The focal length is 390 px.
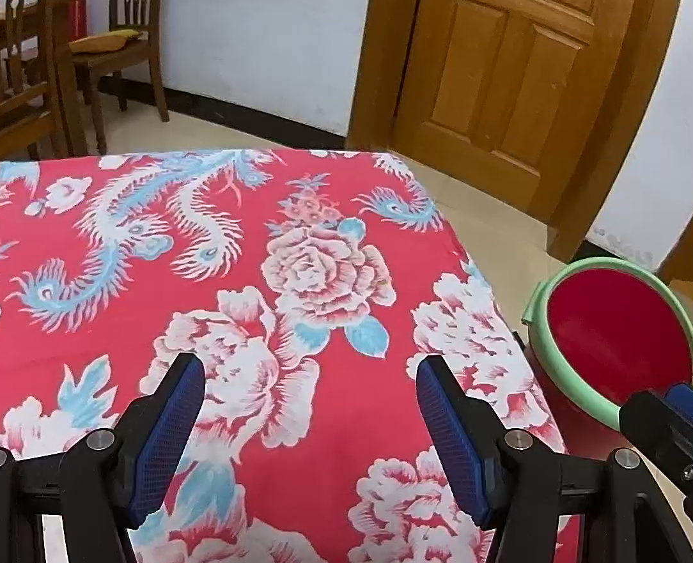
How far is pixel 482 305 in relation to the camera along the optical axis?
338mm

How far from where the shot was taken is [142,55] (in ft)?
4.363

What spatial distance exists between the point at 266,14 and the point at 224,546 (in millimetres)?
1612

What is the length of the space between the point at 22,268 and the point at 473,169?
5.235 feet

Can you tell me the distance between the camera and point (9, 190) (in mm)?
340

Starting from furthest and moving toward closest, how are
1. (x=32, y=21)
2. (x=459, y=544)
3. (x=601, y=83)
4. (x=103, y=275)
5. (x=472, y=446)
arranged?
(x=601, y=83), (x=32, y=21), (x=103, y=275), (x=459, y=544), (x=472, y=446)

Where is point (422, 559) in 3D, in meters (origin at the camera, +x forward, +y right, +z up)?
(0.186, 0.048, -0.162)

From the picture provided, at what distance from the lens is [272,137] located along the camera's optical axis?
5.298ft

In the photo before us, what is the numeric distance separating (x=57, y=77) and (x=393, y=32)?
1.174 metres

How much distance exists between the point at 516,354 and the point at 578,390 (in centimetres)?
8.6

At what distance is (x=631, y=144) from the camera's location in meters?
0.977

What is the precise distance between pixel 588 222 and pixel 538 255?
0.235 metres

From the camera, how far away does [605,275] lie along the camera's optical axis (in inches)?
17.55

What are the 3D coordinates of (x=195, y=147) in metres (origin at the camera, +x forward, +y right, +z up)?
(1.517, -0.636, 0.567)

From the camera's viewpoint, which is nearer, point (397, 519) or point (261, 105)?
point (397, 519)

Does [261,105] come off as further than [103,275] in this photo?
Yes

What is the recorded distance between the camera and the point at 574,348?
20.96 inches

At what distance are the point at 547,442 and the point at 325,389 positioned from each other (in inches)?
6.73

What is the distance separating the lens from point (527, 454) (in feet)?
0.243

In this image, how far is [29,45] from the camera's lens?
68.5 cm

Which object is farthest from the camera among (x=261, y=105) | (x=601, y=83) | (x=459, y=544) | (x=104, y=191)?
(x=261, y=105)

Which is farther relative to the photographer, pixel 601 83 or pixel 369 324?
pixel 601 83

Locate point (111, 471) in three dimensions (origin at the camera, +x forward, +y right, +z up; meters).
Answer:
(0.064, -0.047, -0.040)
